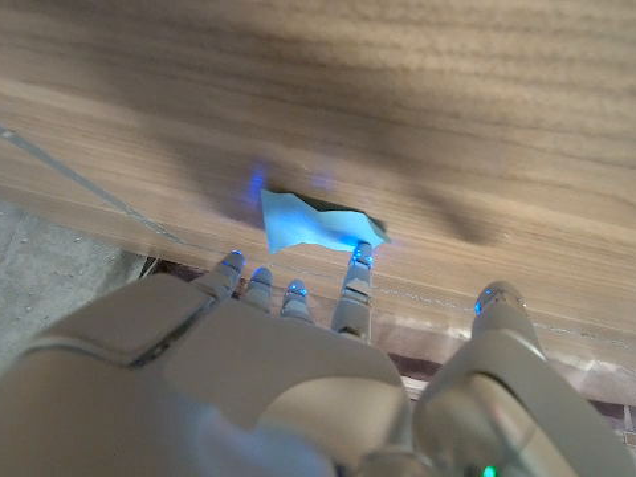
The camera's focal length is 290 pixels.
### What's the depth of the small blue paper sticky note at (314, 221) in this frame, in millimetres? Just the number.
162

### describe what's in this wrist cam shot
A grey robot hand with blue-lit fingertips is reaching toward a small crumpled piece of light blue material on a wood-grain surface.

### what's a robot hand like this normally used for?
Grasping and handling objects

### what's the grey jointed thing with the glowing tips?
It's a robot hand.

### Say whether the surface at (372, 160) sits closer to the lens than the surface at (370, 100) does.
Nope

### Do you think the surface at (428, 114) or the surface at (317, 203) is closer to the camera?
surface at (428, 114)

